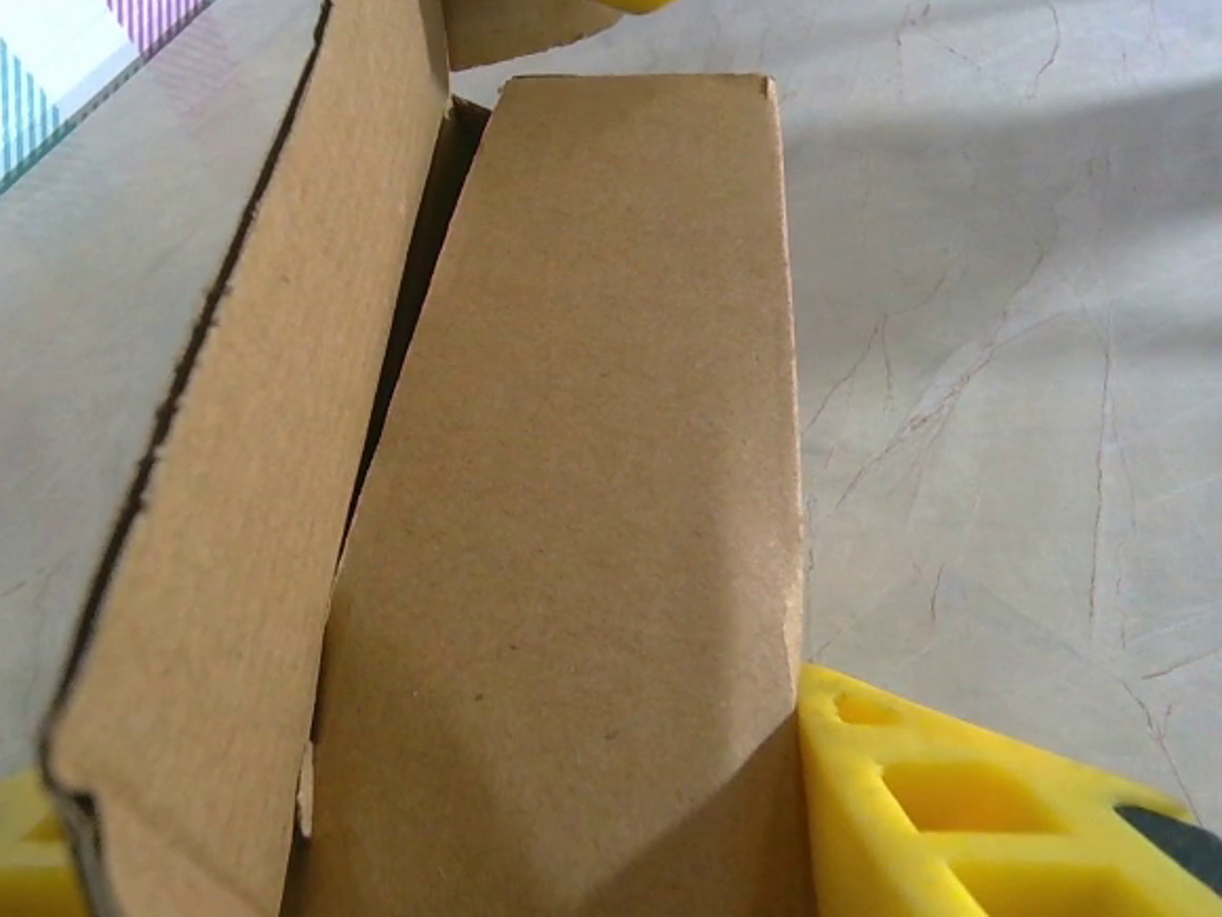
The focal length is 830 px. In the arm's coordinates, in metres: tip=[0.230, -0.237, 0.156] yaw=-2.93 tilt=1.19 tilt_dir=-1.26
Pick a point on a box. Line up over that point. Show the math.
Box: pixel (536, 722)
Going straight down, the gripper lands at: (542, 726)
Offset right in the image: about 0.004 m
Offset up in the image: about -0.006 m
Image right, in the arm's axes = (cos(yaw), sin(yaw)) = (cos(-2.93), sin(-2.93)) = (-0.978, -0.210)
Image up, in the arm's axes = (-sin(yaw), cos(yaw)) = (0.210, -0.978)
Move = offset right * image right + offset up * image up = 0.004 * (-0.978, -0.210) + (-0.006) * (0.210, -0.978) = (-0.005, 0.005) m
Target = tip + move = (0.230, -0.237) + (-0.005, 0.005) = (0.225, -0.232) m
Length of the move = sqrt((-0.005)^2 + 0.005^2) = 0.007 m
Lined up to begin with (within 0.02 m)? 0.007 < 0.02, so yes
